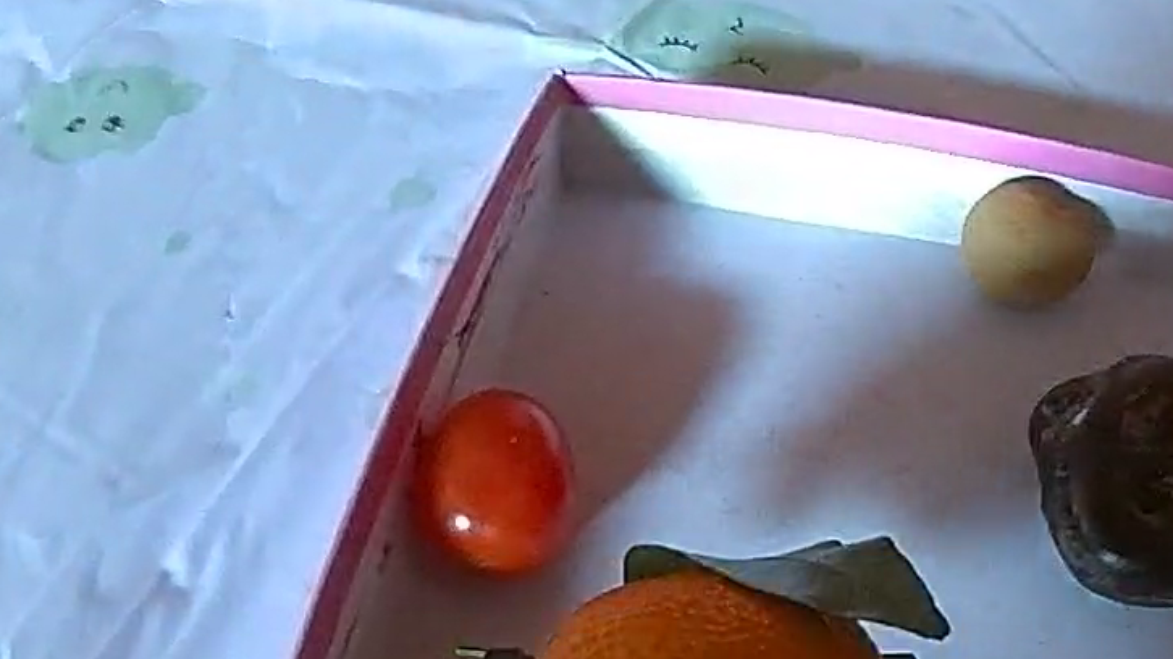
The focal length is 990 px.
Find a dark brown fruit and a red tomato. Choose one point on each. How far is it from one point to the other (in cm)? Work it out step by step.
Dark brown fruit: pixel (1156, 465), depth ≈ 15.5 cm
Red tomato: pixel (491, 465), depth ≈ 15.0 cm
Difference in the image plane ≈ 10.9 cm
Depth difference = 15.5 − 15.0 = 0.5 cm
Distance = √(difference in the image plane² + depth difference²) = √(10.9² + 0.5²) = 10.9 cm
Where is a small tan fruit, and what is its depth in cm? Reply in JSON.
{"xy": [1030, 233], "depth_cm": 19.3}
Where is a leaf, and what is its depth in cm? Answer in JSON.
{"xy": [860, 583], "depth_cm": 10.1}
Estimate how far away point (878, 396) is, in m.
0.190
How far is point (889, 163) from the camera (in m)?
0.205
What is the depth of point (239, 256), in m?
0.212
